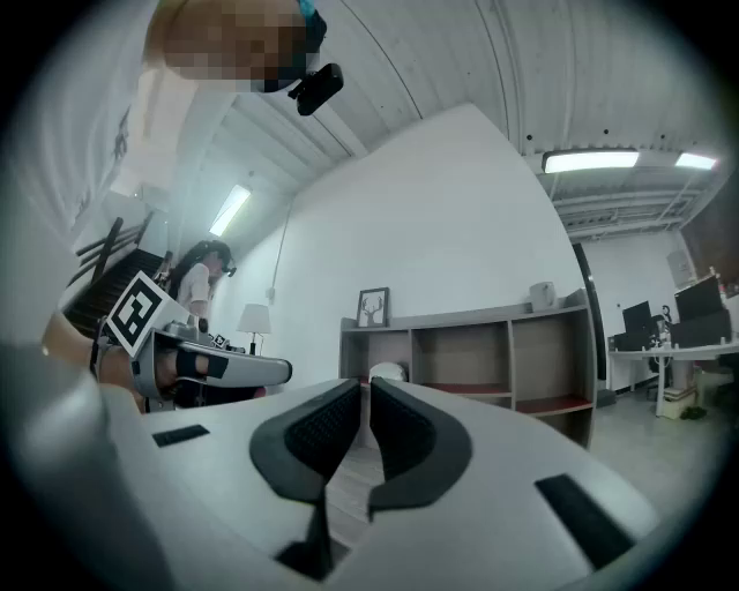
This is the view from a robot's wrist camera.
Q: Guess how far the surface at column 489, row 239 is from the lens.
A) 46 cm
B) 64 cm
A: B
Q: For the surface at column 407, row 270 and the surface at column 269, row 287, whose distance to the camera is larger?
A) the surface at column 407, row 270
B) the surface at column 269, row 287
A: B
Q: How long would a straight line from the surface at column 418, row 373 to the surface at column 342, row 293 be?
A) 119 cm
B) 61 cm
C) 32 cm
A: B
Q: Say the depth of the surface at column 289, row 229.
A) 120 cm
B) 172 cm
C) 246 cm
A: B
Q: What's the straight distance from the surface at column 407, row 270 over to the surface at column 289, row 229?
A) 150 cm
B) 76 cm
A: A
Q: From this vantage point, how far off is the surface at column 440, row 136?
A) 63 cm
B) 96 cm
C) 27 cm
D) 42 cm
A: B
